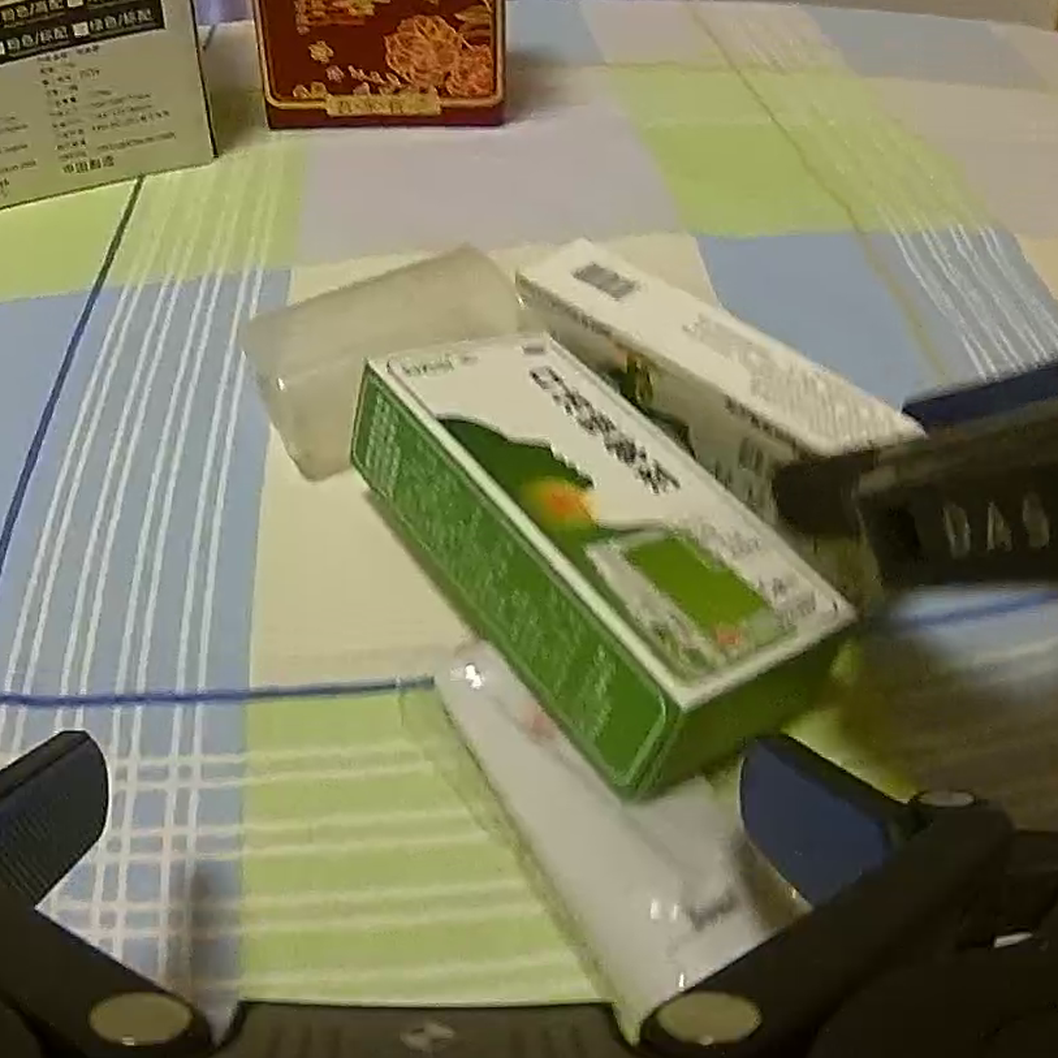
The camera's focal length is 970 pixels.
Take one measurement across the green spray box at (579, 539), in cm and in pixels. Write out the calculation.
Actual size ≈ 6.1 cm
Opposite edges: (478, 630), (681, 450)
Size in pixels = √((681 - 478)² + (630 - 450)²) = 271 px
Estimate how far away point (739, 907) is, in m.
0.157
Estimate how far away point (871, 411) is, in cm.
20.0
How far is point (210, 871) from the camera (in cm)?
18.3
